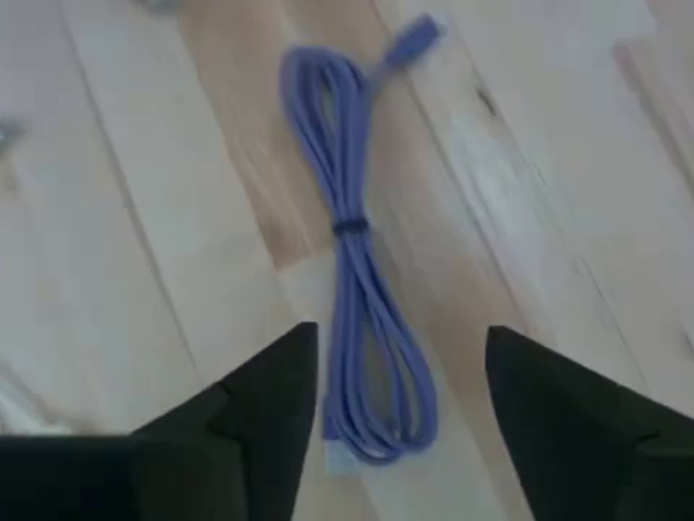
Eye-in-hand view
Q: Locate a coil with one point.
A: (393, 420)
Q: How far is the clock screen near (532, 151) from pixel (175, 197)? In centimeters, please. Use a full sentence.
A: I don't see the clock screen anywhere in the frame.
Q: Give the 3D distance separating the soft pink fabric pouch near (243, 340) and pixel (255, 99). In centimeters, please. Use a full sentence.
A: This image doesn't seem to have a soft pink fabric pouch in it.
